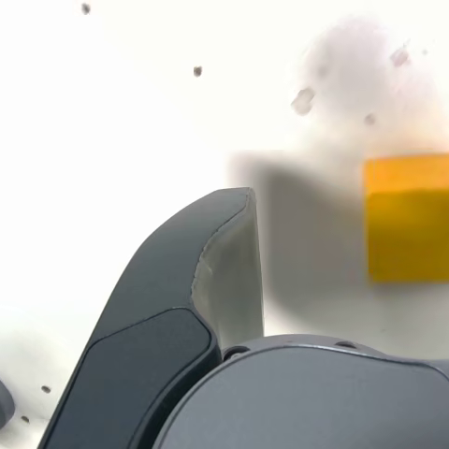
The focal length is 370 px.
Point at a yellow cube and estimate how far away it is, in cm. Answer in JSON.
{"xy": [427, 200], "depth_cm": 12.8}
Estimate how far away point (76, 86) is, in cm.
18.1
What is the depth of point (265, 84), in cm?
16.0
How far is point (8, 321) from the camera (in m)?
0.287
